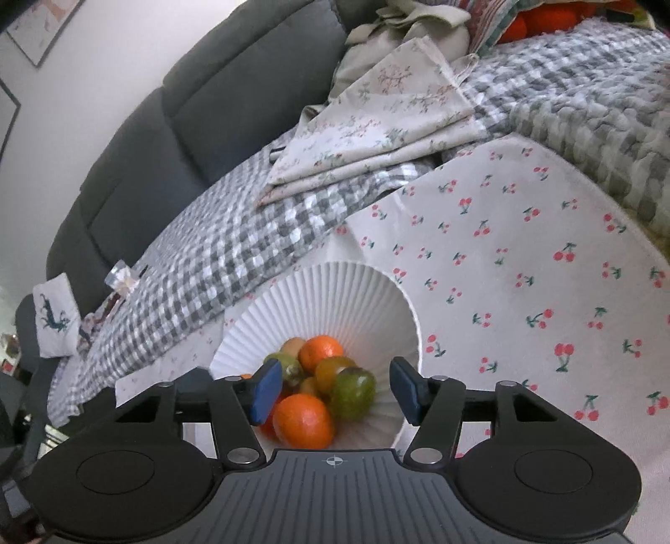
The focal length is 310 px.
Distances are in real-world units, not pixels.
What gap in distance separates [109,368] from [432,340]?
0.662m

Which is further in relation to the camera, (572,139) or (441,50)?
(441,50)

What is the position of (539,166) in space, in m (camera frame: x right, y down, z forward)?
(0.166, -0.100, 0.201)

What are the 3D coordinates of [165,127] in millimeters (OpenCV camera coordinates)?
(-534, -506, 779)

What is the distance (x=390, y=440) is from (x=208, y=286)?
0.353 metres

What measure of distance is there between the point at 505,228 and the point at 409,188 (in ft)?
0.377

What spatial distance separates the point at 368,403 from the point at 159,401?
0.132 metres

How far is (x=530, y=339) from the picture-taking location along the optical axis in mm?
163

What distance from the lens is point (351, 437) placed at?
0.595 ft

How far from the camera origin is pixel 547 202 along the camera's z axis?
18.6cm

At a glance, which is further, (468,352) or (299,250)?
(299,250)

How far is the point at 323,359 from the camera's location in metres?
0.214

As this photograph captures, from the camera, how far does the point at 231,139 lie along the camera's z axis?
0.748 m

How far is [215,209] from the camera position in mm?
580

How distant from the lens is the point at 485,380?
0.558 ft

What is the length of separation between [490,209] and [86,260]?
55.06 inches

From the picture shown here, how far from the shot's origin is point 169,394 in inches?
3.05

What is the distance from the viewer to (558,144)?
0.191 metres

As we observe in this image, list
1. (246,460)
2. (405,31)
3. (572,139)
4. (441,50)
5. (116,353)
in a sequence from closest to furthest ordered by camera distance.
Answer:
(246,460)
(572,139)
(441,50)
(405,31)
(116,353)

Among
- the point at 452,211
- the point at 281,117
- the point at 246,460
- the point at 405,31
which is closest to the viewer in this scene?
the point at 246,460

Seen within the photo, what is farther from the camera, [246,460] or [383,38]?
[383,38]

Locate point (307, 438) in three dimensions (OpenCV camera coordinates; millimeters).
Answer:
(-18, 91, 175)

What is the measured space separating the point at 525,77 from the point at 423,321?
1.081 feet
